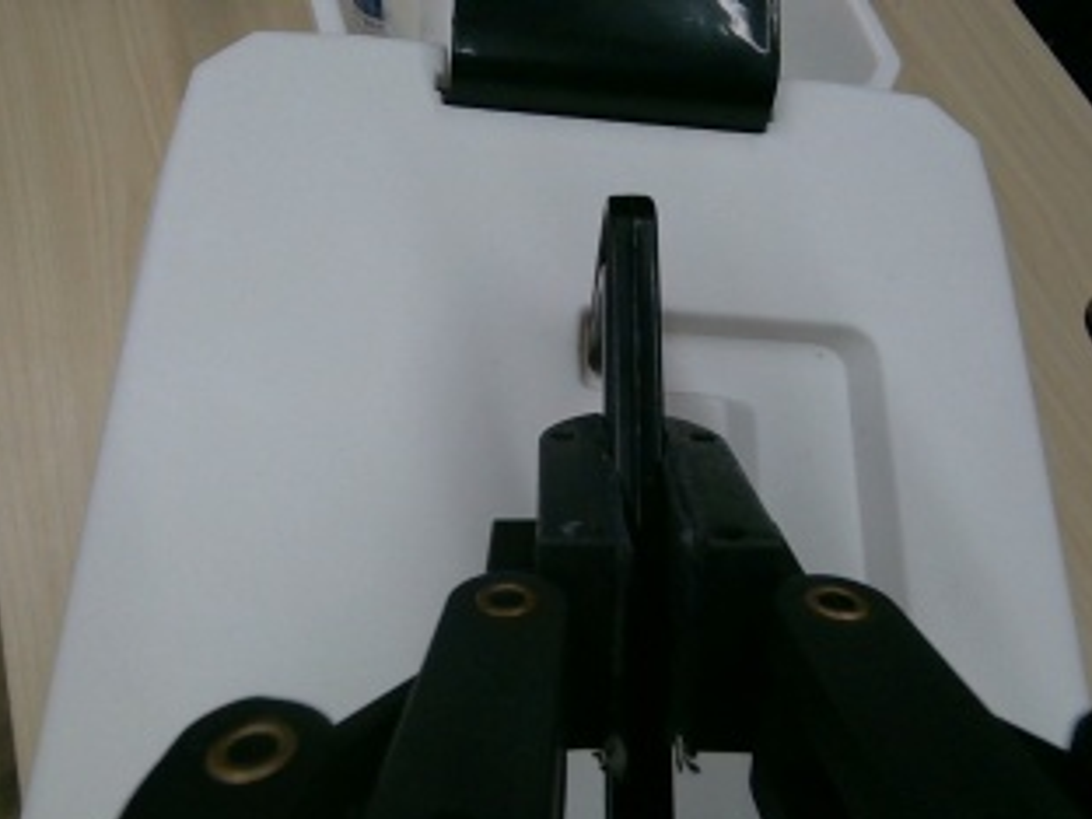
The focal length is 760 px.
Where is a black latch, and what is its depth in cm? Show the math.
Pixel: (670, 61)
Opposite edges: (453, 66), (778, 66)
Size in pixels = 778 - 453 = 325 px
Physical size ≈ 6.3 cm
Distance = focal length * physical size / size in pixels = 760 * 6.3 / 325 = 14.7 cm
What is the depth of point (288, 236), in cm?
13.6
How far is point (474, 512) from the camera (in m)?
0.118
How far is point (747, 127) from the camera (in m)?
0.161
